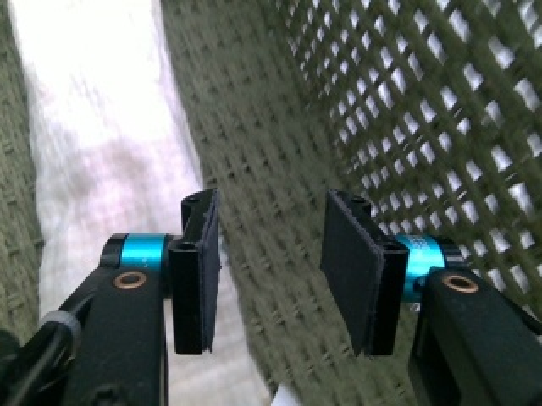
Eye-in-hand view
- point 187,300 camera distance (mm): 74
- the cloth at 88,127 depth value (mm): 153
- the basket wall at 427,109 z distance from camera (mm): 140
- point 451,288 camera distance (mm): 72
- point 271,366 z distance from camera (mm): 166
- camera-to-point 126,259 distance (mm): 76
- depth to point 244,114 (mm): 194
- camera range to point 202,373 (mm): 151
